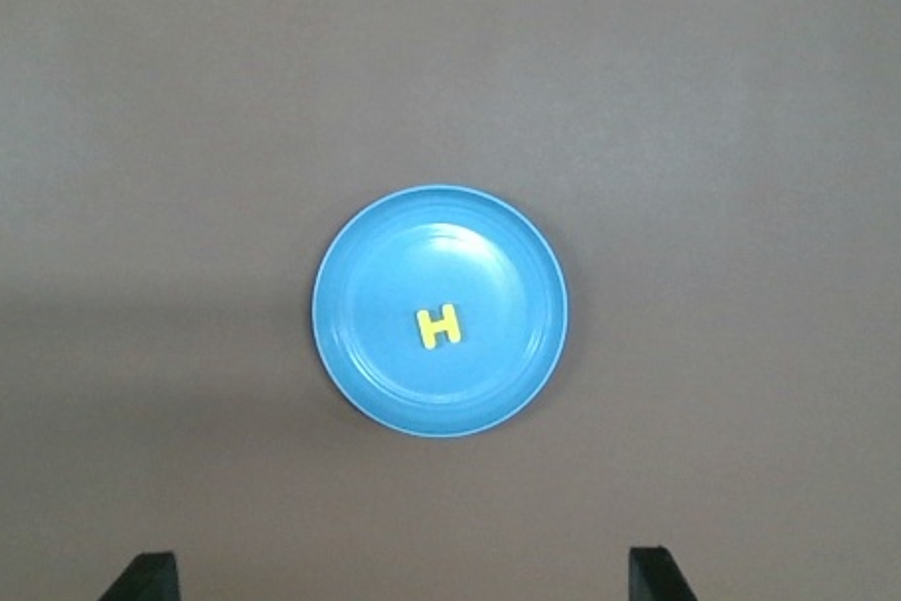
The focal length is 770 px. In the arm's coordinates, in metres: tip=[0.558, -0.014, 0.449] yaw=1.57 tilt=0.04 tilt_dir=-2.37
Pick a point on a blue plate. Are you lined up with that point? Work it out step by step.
Blue plate: at (441, 289)
Going straight down, the gripper lands at: (453, 308)
Gap right in the picture ≈ -0.009 m
Gap up in the picture ≈ 0.015 m
Picture right, in the arm's axes = (cos(yaw), sin(yaw)) = (cos(1.57), sin(1.57)) = (0.001, 1.000)
Picture up, in the arm's axes = (-sin(yaw), cos(yaw)) = (-1.000, 0.001)
Move = gap right × picture right + gap up × picture up = -0.009 × (0.001, 1.000) + 0.015 × (-1.000, 0.001) = (-0.015, -0.009) m
Goal = tip + move = (0.558, -0.014) + (-0.015, -0.009) = (0.543, -0.023) m
Length of the move = √((-0.015)² + (-0.009)²) = 0.017 m
Lined up (within 0.02 m)? 0.017 < 0.02, so yes
